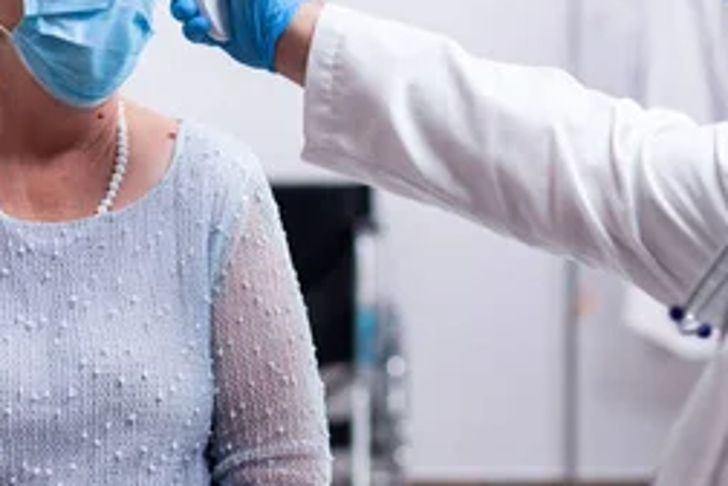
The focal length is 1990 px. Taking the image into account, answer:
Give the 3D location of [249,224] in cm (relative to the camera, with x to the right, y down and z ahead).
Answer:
(-10, -2, 172)

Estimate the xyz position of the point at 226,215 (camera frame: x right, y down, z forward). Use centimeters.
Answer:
(-12, -2, 171)

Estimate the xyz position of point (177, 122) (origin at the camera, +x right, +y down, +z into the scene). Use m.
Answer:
(-0.17, -0.11, 1.80)

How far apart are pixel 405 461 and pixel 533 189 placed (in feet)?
10.3

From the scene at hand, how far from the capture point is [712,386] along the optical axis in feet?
3.70

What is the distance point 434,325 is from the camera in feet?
16.0

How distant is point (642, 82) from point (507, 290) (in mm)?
713

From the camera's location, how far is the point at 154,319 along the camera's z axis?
1661 millimetres

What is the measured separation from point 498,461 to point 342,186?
0.93m

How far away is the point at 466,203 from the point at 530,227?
0.18 feet

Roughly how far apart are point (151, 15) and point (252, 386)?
1.15 ft

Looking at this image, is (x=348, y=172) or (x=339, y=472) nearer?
(x=348, y=172)

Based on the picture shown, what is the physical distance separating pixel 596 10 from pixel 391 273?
0.80m

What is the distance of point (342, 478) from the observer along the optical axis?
4475 millimetres

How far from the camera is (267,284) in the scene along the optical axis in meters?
1.70

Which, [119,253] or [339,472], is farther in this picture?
[339,472]

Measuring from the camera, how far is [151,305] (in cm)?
166

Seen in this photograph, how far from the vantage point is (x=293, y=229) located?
433 cm

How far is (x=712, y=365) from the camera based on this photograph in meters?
1.14

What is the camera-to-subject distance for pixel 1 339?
5.34 feet

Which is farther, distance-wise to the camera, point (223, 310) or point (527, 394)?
point (527, 394)
